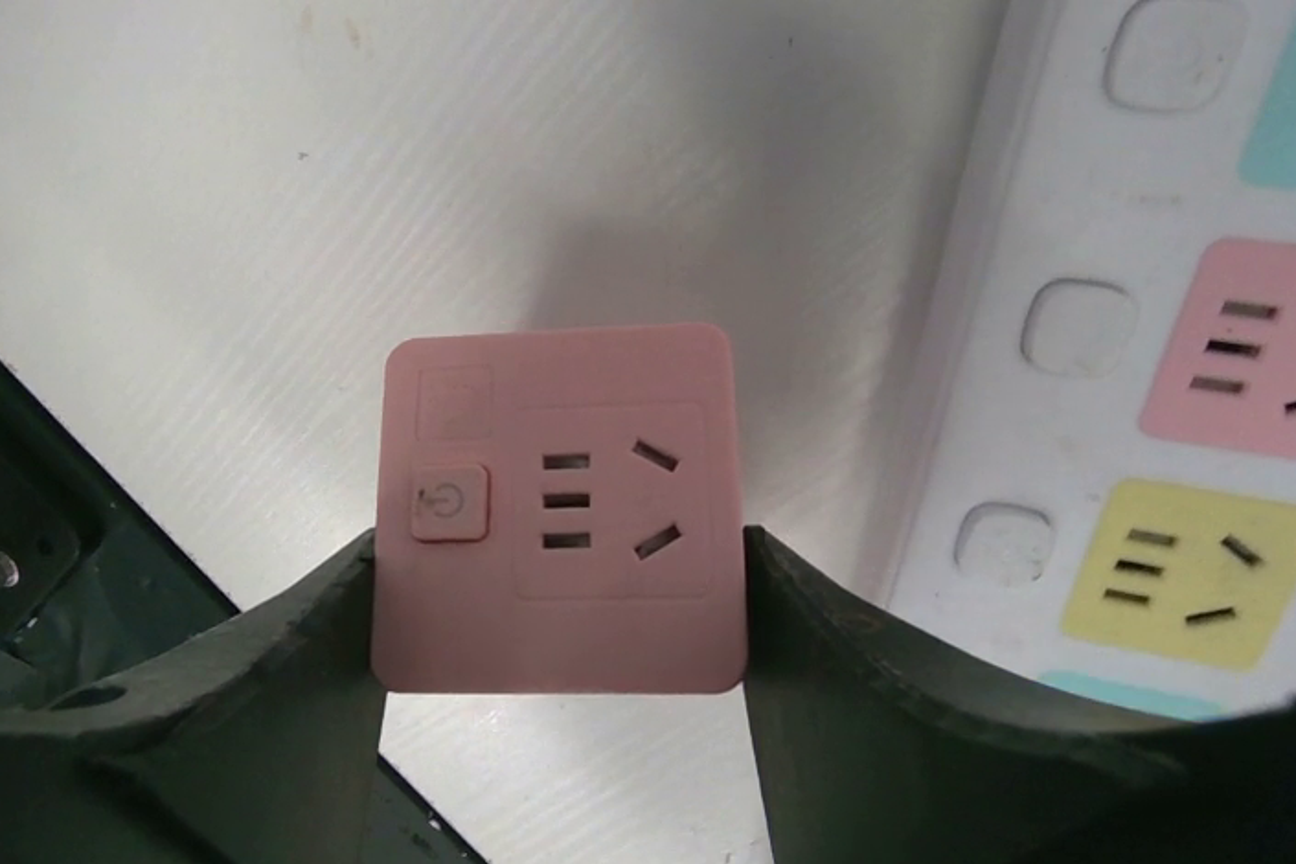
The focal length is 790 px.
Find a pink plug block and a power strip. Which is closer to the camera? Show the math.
Pink plug block: at (559, 587), depth ≈ 11.8 cm
Power strip: at (1122, 559), depth ≈ 14.1 cm
Compare the depths: 11.8 < 14.1
Answer: pink plug block
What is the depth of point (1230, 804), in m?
0.040
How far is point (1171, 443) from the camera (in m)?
0.131
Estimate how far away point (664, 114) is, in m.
0.158
